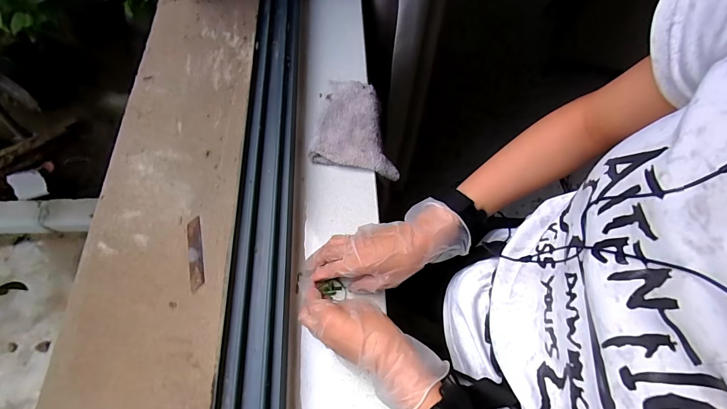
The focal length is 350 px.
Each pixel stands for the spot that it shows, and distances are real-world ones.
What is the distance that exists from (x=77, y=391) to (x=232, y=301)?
19.7 cm

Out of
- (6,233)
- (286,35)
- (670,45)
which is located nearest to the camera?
(670,45)

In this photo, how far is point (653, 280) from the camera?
0.176 m

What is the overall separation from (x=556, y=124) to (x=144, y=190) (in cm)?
55.4

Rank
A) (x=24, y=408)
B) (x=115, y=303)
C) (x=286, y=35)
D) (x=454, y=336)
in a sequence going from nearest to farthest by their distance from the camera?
(x=454, y=336) → (x=115, y=303) → (x=286, y=35) → (x=24, y=408)

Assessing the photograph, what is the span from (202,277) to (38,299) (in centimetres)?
211.8

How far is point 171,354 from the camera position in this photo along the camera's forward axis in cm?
42.1

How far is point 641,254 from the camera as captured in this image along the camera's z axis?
185 mm

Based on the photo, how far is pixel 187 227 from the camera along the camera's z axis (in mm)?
490

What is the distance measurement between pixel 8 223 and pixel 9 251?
187 mm

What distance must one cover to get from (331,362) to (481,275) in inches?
7.65

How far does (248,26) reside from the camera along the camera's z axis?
66.8 centimetres

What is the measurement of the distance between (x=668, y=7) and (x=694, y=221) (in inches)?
6.94

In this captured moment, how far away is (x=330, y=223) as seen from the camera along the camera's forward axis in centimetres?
48.0

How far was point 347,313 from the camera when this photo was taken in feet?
1.141

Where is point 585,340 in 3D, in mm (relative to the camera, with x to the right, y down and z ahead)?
(136, 83, 215)

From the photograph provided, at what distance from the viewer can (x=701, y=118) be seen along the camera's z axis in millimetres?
175

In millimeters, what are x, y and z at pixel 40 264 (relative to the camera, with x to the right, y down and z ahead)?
(-1776, 331, 1928)

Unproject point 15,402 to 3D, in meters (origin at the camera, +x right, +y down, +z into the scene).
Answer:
(-1.638, 0.934, 1.651)

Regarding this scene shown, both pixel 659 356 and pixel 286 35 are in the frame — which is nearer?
pixel 659 356

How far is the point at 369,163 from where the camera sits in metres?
0.505

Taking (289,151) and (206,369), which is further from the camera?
(289,151)

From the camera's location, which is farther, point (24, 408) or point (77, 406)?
point (24, 408)
